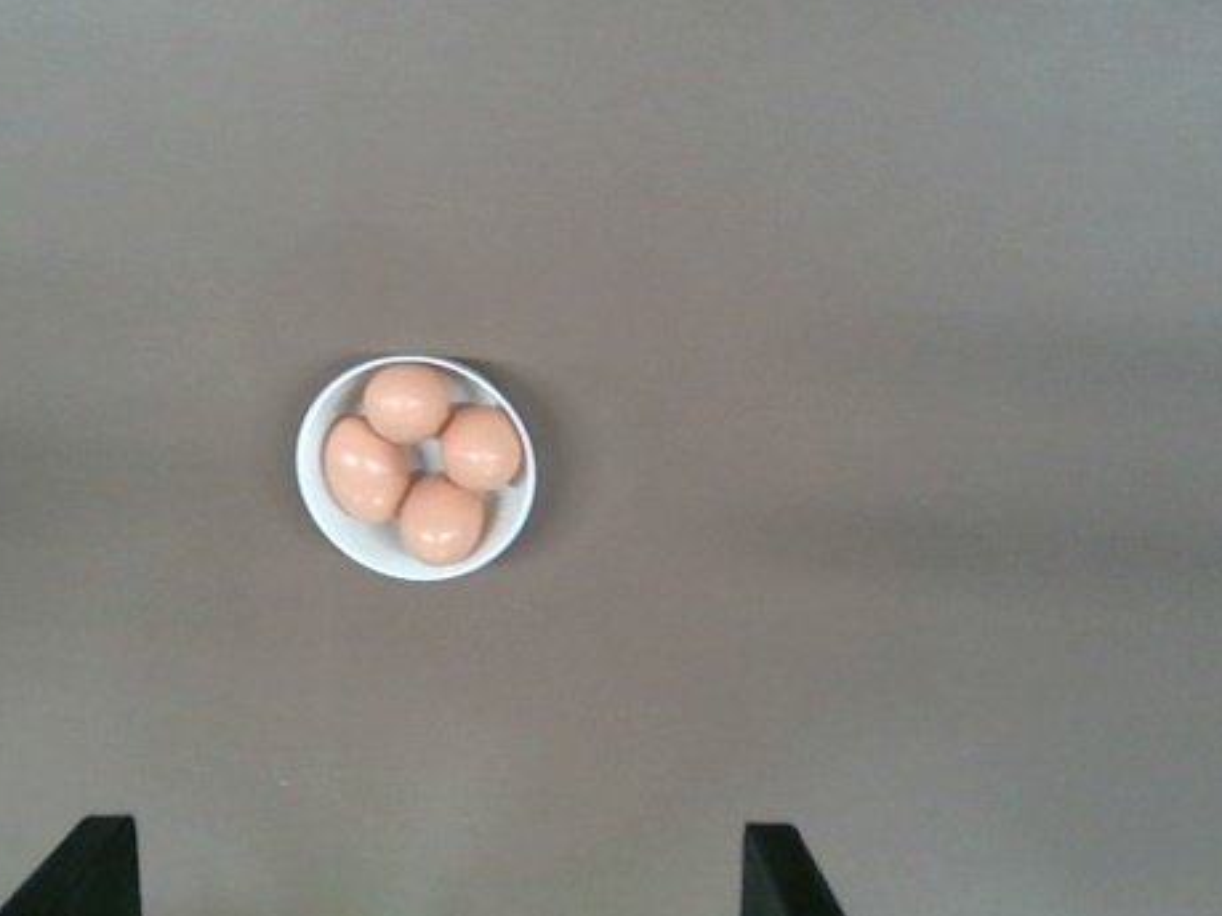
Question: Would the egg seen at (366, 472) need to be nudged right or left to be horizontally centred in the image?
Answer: right

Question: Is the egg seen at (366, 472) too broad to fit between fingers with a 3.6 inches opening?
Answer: No.

